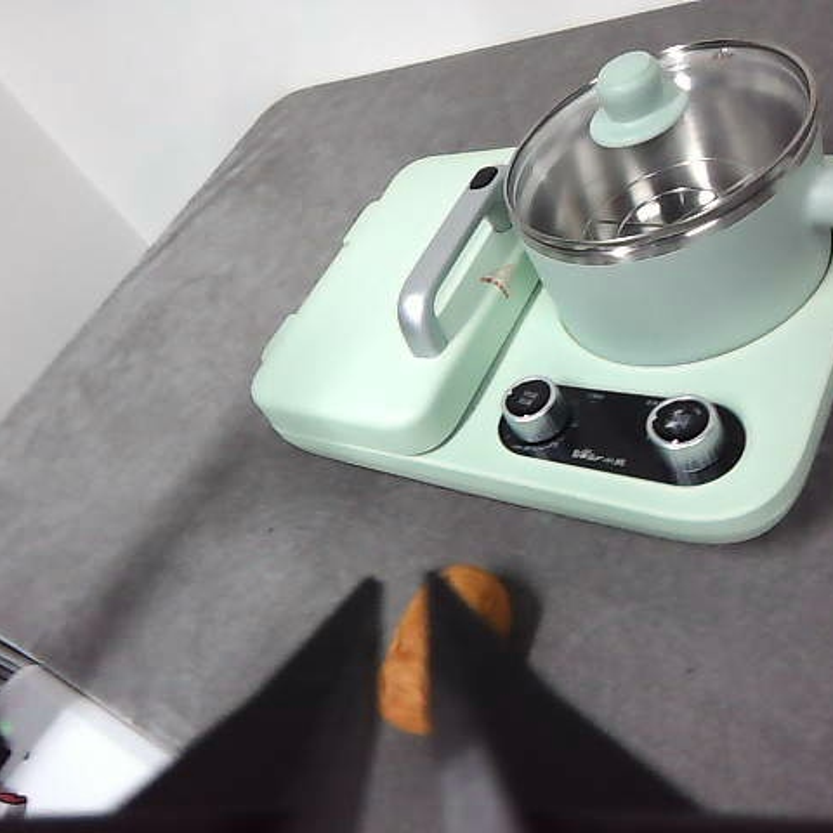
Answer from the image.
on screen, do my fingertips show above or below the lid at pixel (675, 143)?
below
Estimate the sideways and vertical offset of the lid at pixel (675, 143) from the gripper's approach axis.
right 140 mm / up 56 mm
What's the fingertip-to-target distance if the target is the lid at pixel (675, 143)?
352 mm
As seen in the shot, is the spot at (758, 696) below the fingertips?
yes
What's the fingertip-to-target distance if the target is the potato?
288 mm
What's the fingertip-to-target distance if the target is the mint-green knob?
328 mm
